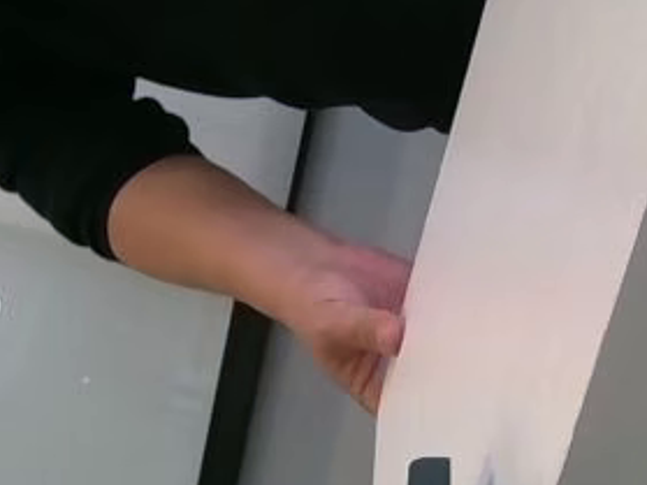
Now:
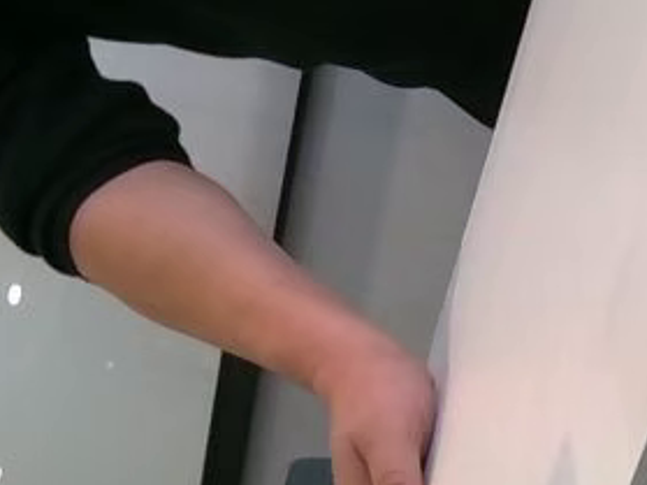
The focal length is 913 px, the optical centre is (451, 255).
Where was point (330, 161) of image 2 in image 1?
[333, 180]
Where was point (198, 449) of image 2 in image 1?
[192, 461]
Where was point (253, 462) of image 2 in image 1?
[247, 476]
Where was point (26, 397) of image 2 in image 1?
[23, 406]
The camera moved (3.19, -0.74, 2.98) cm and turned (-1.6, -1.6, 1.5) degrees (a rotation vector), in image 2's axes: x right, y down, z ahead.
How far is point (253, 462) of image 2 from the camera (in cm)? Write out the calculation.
Same point in image 1: (247, 476)
Lens distortion: small
With the camera's turn undone = (247, 476) rotated by (1.6, 1.6, -1.5) degrees = (280, 453)
Parallax in x = 280 - 253 = 27 px
Pixels from centre = 280 - 451 = -171 px
Depth = (focal length · move right - pixels from centre · move ahead) / parallax = (913 · 3.19 - (-171) · 2.98) / 27 = (2912.47 - (-509.58)) / 27 = 3422.05 / 27 = 126.7 cm
